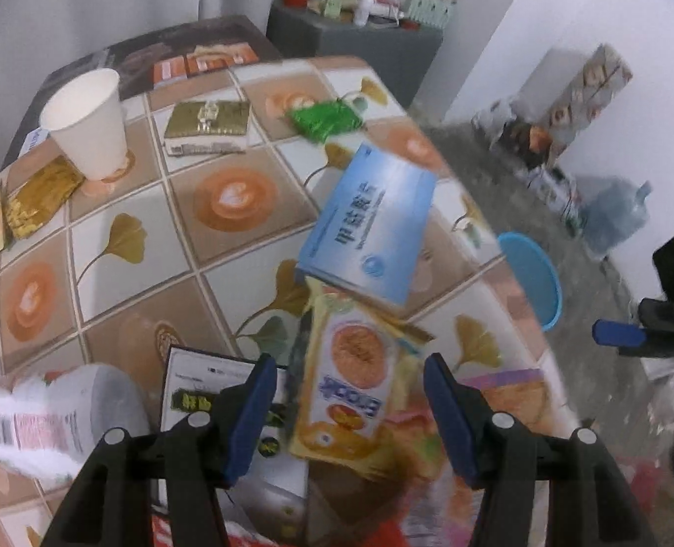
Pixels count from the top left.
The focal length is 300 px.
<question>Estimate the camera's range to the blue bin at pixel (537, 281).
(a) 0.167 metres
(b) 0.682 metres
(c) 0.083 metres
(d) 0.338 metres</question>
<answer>b</answer>
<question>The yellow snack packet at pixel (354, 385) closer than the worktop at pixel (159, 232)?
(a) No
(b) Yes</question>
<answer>b</answer>
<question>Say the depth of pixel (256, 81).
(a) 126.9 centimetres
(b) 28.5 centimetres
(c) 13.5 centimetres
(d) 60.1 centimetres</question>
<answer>b</answer>
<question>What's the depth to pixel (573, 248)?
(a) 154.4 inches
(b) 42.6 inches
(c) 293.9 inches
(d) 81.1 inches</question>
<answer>b</answer>
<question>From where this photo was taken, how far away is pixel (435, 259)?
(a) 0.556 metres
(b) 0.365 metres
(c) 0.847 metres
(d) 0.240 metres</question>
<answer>d</answer>
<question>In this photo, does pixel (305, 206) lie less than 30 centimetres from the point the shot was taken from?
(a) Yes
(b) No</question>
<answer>a</answer>
